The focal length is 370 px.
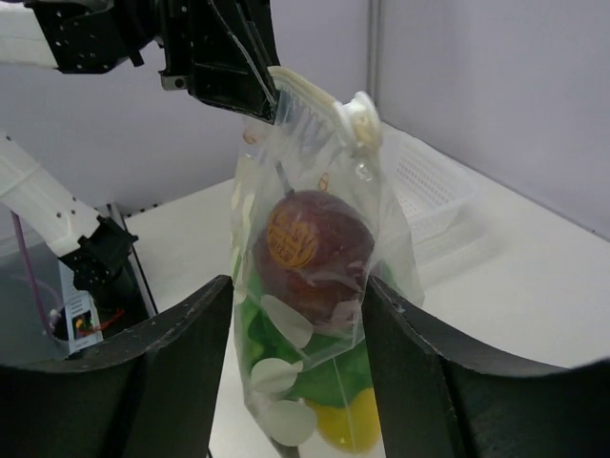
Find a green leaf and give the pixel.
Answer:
(320, 377)

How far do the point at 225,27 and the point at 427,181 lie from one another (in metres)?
0.562

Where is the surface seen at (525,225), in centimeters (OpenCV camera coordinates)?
(40.1, -1.2, 67.3)

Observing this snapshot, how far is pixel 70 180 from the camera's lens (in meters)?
0.771

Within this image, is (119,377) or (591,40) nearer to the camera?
(119,377)

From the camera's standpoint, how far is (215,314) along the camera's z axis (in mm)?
121

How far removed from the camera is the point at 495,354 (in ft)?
0.255

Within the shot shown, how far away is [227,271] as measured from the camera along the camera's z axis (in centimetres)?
65.4

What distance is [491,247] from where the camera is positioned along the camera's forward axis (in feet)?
2.100

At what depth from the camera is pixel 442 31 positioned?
0.776 metres

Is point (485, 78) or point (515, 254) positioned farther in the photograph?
point (485, 78)

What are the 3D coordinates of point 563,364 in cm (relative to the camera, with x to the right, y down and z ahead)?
(33.5, 17.1, 47.7)

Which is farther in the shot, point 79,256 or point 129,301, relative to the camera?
point 129,301

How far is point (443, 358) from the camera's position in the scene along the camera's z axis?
7.2 centimetres

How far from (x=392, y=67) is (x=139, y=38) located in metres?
0.773

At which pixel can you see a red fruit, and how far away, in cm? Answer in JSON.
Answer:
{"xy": [309, 250], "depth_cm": 15.6}

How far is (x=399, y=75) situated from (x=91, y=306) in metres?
0.850

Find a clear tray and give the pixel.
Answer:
(433, 192)

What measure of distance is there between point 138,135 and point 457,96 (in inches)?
27.32

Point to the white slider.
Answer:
[362,119]

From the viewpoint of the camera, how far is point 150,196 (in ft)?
2.881
